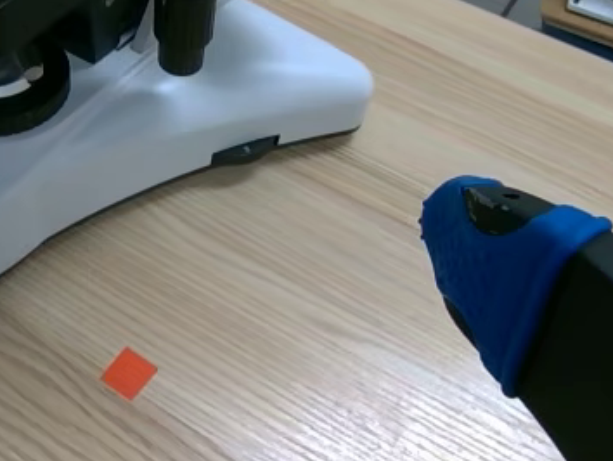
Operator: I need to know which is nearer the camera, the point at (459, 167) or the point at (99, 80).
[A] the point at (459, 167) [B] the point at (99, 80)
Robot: B
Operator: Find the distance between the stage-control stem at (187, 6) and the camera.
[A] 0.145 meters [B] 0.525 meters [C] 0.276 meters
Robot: C
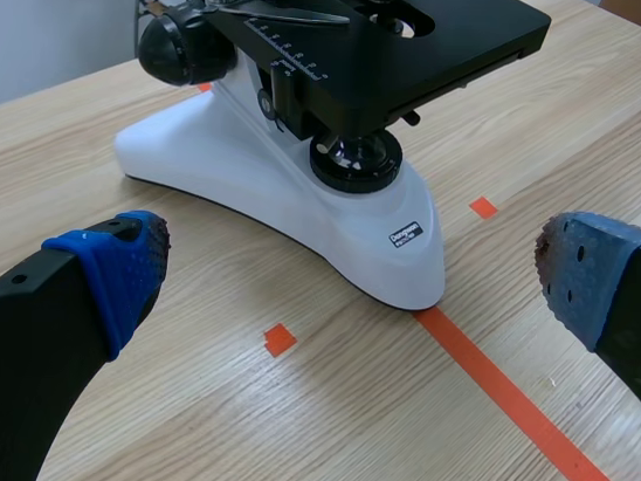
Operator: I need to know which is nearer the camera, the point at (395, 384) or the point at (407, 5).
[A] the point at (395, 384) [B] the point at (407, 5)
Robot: B
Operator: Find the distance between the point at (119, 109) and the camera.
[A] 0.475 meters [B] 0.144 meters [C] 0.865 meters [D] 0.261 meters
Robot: A
